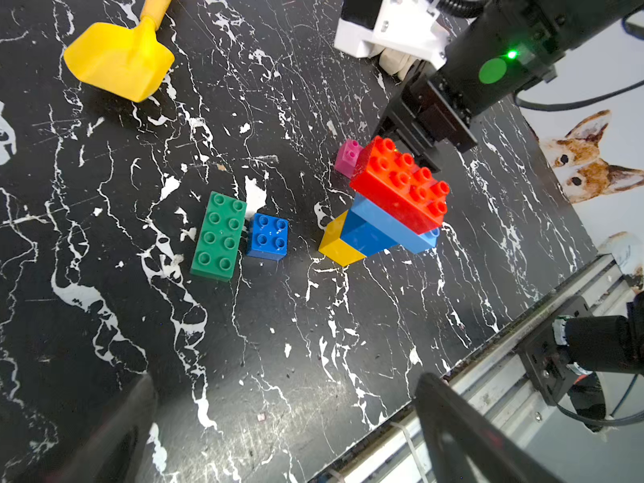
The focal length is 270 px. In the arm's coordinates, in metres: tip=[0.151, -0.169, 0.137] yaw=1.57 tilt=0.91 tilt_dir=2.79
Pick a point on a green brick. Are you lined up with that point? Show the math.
Green brick: at (213, 264)
Where the gripper would land, going straight down: (218, 367)
Offset right in the image ≈ -0.013 m
Offset up in the image ≈ 0.069 m
Image right, in the arm's axes = (cos(yaw), sin(yaw)) = (cos(1.57), sin(1.57)) = (0.001, 1.000)
Image up, in the arm's axes = (-sin(yaw), cos(yaw)) = (-1.000, 0.001)
Move = offset right × image right + offset up × image up = -0.013 × (0.001, 1.000) + 0.069 × (-1.000, 0.001) = (-0.069, -0.013) m
New position = tip + move = (0.151, -0.169) + (-0.069, -0.013) = (0.082, -0.182) m
Distance to move = √((-0.069)² + (-0.013)²) = 0.070 m
Lined up (within 0.02 m)? 0.070 ≥ 0.02, so no
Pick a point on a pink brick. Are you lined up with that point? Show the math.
Pink brick: at (350, 148)
Where the gripper would land, going straight down: (218, 367)
Offset right in the image ≈ 0.121 m
Offset up in the image ≈ 0.205 m
Image right, in the arm's axes = (cos(yaw), sin(yaw)) = (cos(1.57), sin(1.57)) = (0.001, 1.000)
Image up, in the arm's axes = (-sin(yaw), cos(yaw)) = (-1.000, 0.001)
Move = offset right × image right + offset up × image up = 0.121 × (0.001, 1.000) + 0.205 × (-1.000, 0.001) = (-0.205, 0.121) m
New position = tip + move = (0.151, -0.169) + (-0.205, 0.121) = (-0.054, -0.048) m
Distance to move = √((-0.205)² + 0.121²) = 0.238 m
Lined up (within 0.02 m)? 0.238 ≥ 0.02, so no
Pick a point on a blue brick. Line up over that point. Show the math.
Blue brick: at (267, 234)
Where the gripper would land, going straight down: (218, 367)
Offset right in the image ≈ 0.029 m
Offset up in the image ≈ 0.098 m
Image right, in the arm's axes = (cos(yaw), sin(yaw)) = (cos(1.57), sin(1.57)) = (0.001, 1.000)
Image up, in the arm's axes = (-sin(yaw), cos(yaw)) = (-1.000, 0.001)
Move = offset right × image right + offset up × image up = 0.029 × (0.001, 1.000) + 0.098 × (-1.000, 0.001) = (-0.098, 0.029) m
New position = tip + move = (0.151, -0.169) + (-0.098, 0.029) = (0.053, -0.140) m
Distance to move = √((-0.098)² + 0.029²) = 0.102 m
Already lined up (within 0.02 m)? 0.102 ≥ 0.02, so no
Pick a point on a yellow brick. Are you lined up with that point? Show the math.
Yellow brick: at (334, 247)
Where the gripper would land, going straight down: (218, 367)
Offset right in the image ≈ 0.093 m
Offset up in the image ≈ 0.094 m
Image right, in the arm's axes = (cos(yaw), sin(yaw)) = (cos(1.57), sin(1.57)) = (0.001, 1.000)
Image up, in the arm's axes = (-sin(yaw), cos(yaw)) = (-1.000, 0.001)
Move = offset right × image right + offset up × image up = 0.093 × (0.001, 1.000) + 0.094 × (-1.000, 0.001) = (-0.094, 0.093) m
New position = tip + move = (0.151, -0.169) + (-0.094, 0.093) = (0.057, -0.076) m
Distance to move = √((-0.094)² + 0.093²) = 0.132 m
Lined up (within 0.02 m)? 0.132 ≥ 0.02, so no
